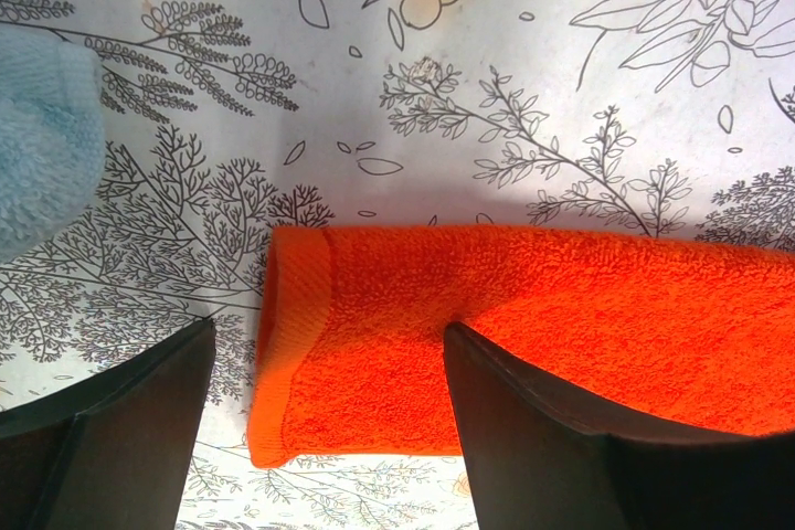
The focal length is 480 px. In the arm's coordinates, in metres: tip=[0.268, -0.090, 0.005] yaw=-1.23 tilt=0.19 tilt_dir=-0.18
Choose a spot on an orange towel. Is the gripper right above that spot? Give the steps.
Orange towel: at (660, 320)
Going straight down, the gripper lands at: (328, 331)
Offset right in the picture ≈ 0.107 m
Offset up in the picture ≈ 0.001 m
Picture right, in the arm's axes = (cos(yaw), sin(yaw)) = (cos(-1.23), sin(-1.23)) = (0.334, -0.942)
Picture up, in the arm's axes = (-sin(yaw), cos(yaw)) = (0.942, 0.334)
Move = offset right × picture right + offset up × picture up = 0.107 × (0.334, -0.942) + 0.001 × (0.942, 0.334) = (0.037, -0.100) m
Target = tip + move = (0.268, -0.090) + (0.037, -0.100) = (0.305, -0.190) m
Length of the move = √(0.037² + (-0.100)²) = 0.107 m
Lined up (within 0.02 m)? 0.107 ≥ 0.02, so no
